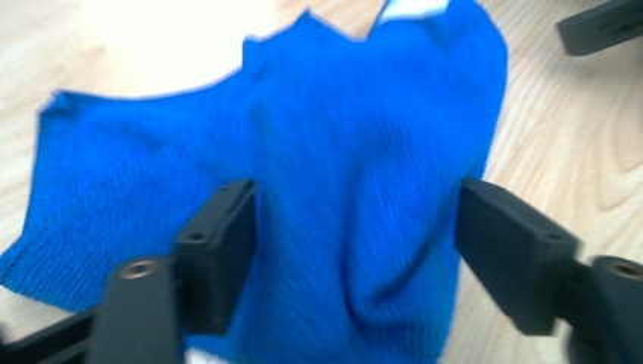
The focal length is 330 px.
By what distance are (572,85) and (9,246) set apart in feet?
0.959

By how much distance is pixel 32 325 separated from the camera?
0.122 metres

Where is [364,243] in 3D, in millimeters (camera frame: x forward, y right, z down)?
(97, 13, 18)

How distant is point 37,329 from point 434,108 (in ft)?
0.567

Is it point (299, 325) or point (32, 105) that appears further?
point (32, 105)

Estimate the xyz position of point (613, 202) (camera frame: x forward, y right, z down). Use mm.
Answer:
(151, 135, 9)

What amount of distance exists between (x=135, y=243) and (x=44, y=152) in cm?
7.6

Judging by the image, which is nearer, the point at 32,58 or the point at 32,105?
the point at 32,105

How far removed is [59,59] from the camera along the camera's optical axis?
201 millimetres

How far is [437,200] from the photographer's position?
0.101 m

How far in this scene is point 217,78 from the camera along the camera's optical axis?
0.632 ft

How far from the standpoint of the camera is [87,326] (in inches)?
2.45

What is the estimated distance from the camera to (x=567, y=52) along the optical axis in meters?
0.191

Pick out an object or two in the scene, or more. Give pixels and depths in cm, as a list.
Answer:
- cloth [363,152]: 11.5 cm

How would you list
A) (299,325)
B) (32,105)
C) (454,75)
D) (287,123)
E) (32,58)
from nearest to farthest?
(299,325), (287,123), (454,75), (32,105), (32,58)

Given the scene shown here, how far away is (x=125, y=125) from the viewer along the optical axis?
170mm

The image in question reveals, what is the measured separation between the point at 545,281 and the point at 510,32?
209mm

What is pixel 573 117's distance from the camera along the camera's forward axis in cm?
17.8
